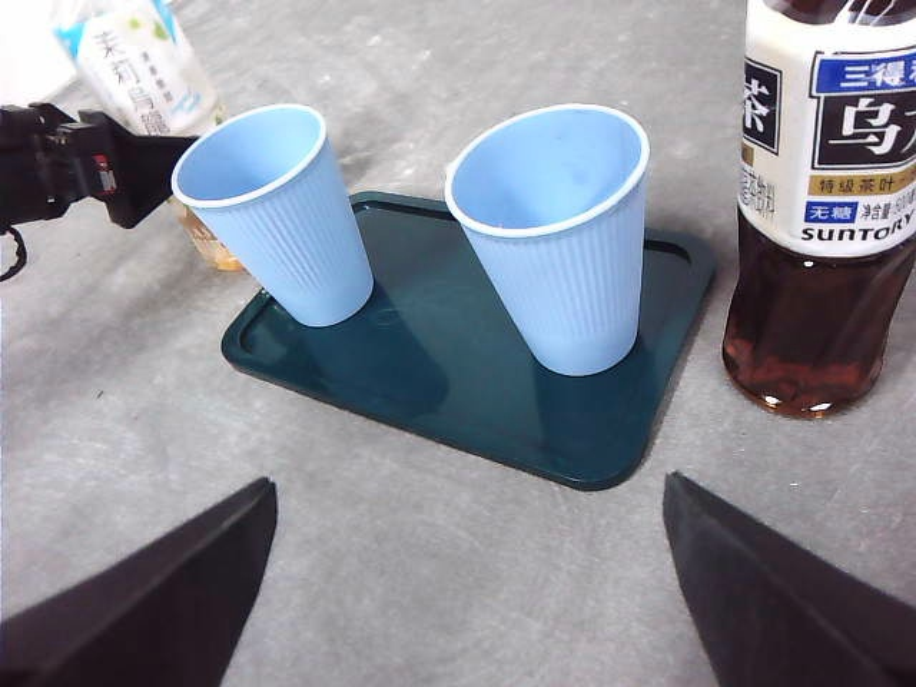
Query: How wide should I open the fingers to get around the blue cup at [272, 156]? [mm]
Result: 74 mm
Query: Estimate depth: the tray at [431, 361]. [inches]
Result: 14.2 in
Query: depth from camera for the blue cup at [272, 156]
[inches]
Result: 14.7 in
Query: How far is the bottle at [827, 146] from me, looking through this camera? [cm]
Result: 18.4 cm
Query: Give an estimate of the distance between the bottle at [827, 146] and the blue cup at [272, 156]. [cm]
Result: 29.1 cm
